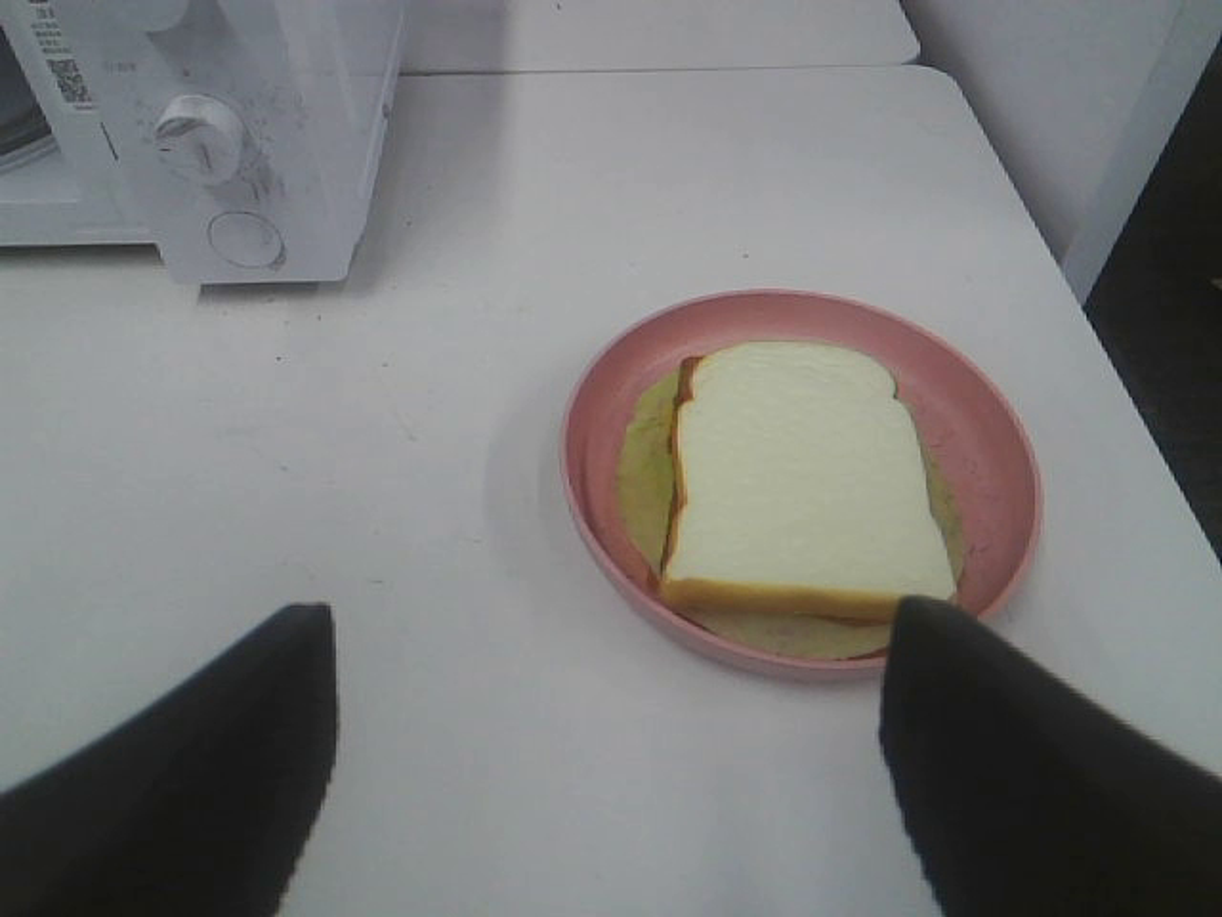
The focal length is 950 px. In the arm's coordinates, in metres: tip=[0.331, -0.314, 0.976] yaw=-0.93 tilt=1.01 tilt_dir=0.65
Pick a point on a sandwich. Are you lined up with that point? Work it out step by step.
Sandwich: at (802, 480)
Where the gripper would land if lowered straight down: below the image
Offset right in the image ≈ 0.083 m
Offset up in the image ≈ 0.165 m
Image right, in the arm's axes = (cos(yaw), sin(yaw)) = (cos(-0.93), sin(-0.93)) = (0.598, -0.802)
Image up, in the arm's axes = (-sin(yaw), cos(yaw)) = (0.802, 0.598)
Move = offset right × image right + offset up × image up = 0.083 × (0.598, -0.802) + 0.165 × (0.802, 0.598) = (0.182, 0.032) m
Target = tip + move = (0.331, -0.314) + (0.182, 0.032) = (0.513, -0.282) m
Distance to move = √(0.182² + 0.032²) = 0.185 m
Lined up (within 0.02 m)? 0.185 ≥ 0.02, so no
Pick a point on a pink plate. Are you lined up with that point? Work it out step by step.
Pink plate: at (611, 518)
Where the gripper would land if lowered straight down: below the image
Offset right in the image ≈ 0.007 m
Offset up in the image ≈ 0.171 m
Image right, in the arm's axes = (cos(yaw), sin(yaw)) = (cos(-0.93), sin(-0.93)) = (0.598, -0.802)
Image up, in the arm's axes = (-sin(yaw), cos(yaw)) = (0.802, 0.598)
Move = offset right × image right + offset up × image up = 0.007 × (0.598, -0.802) + 0.171 × (0.802, 0.598) = (0.141, 0.097) m
Target = tip + move = (0.331, -0.314) + (0.141, 0.097) = (0.472, -0.217) m
Distance to move = √(0.141² + 0.097²) = 0.171 m
Lined up (within 0.02 m)? 0.171 ≥ 0.02, so no
